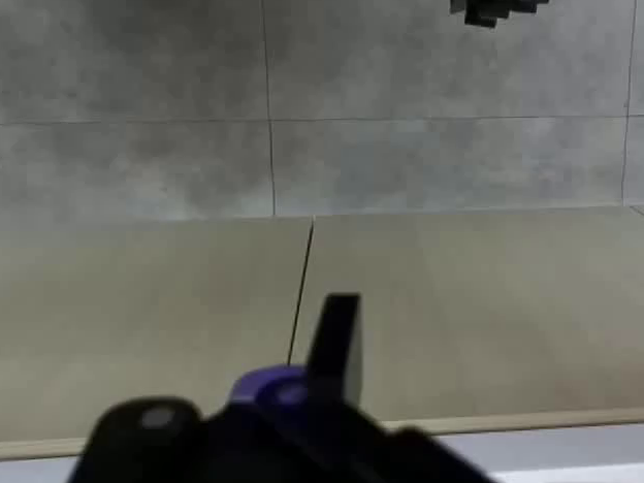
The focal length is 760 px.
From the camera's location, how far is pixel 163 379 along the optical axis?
0.62m

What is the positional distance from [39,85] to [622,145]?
3.130 ft

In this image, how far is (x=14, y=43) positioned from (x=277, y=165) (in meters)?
0.44

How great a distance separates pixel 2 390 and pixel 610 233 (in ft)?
2.64

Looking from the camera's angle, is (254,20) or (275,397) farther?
(254,20)

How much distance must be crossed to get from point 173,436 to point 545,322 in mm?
639

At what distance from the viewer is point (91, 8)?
4.032 feet

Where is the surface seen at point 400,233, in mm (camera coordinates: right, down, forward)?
(117, -11, 1108)

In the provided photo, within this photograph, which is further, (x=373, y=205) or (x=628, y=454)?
(x=373, y=205)

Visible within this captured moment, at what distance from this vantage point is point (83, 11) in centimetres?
123.2

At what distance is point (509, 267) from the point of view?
2.937 ft

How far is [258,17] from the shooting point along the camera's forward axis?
121.6 centimetres

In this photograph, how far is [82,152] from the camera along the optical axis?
1295 millimetres

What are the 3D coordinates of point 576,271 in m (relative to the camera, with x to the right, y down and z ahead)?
(0.300, 0.036, 0.863)

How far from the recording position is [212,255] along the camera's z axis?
100.3cm

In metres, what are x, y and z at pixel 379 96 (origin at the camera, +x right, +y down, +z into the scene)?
(0.095, -0.237, 1.236)

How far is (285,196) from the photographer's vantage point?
129.1cm

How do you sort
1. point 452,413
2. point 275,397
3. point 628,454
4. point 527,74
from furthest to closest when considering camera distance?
point 527,74 → point 452,413 → point 628,454 → point 275,397

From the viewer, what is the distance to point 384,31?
1210mm

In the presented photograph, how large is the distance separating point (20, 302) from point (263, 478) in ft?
2.58

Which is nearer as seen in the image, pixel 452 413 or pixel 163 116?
pixel 452 413

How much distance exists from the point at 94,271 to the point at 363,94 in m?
0.52

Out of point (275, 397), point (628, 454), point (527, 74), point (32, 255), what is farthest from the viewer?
point (527, 74)
